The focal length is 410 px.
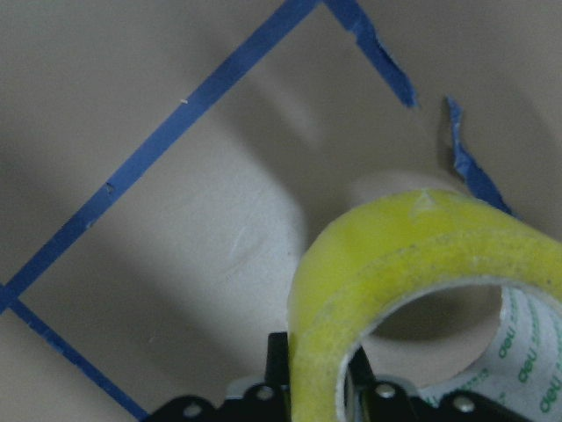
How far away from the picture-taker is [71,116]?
19.5 cm

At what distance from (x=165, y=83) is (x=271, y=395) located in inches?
5.51

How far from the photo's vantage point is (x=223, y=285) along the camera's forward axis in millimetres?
219

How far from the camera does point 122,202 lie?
208 mm

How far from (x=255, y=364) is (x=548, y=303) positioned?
0.520 ft

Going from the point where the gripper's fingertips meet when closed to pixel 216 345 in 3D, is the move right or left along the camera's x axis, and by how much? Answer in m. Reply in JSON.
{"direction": "left", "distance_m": 0.050}

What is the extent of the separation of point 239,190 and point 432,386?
138 mm

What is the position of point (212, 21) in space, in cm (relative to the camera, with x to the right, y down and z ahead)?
(-3.0, -8.1, 17.4)

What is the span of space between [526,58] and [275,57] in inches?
4.07

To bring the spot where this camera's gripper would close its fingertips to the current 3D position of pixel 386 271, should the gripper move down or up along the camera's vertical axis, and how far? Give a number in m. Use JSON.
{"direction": "up", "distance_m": 0.041}

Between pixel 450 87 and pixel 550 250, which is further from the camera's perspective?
pixel 450 87

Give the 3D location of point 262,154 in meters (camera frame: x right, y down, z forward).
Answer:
(-0.009, -0.027, 0.192)

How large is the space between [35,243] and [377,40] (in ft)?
0.66

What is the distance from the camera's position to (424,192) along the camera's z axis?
0.523 feet

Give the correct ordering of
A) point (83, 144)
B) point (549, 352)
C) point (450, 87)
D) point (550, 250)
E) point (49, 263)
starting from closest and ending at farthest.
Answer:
point (550, 250) → point (549, 352) → point (450, 87) → point (83, 144) → point (49, 263)

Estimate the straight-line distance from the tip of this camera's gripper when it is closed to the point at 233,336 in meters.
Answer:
0.08

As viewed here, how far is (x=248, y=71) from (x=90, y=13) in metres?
0.07

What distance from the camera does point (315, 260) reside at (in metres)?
0.15

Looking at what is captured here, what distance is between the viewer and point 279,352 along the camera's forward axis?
14.1 centimetres

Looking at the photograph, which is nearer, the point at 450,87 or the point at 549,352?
the point at 549,352

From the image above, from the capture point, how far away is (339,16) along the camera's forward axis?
6.61 inches

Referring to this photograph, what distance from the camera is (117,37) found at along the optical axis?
0.18 m

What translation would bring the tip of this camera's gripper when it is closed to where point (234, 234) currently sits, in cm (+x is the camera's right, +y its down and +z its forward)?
(-3.6, -4.7, 4.7)

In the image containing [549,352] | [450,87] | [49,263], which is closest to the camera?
[549,352]

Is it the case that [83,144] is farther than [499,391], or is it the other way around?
[83,144]

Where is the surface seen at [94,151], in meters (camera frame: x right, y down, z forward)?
(-0.092, -0.030, 0.200)

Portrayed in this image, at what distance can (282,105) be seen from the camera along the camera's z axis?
18.3 centimetres
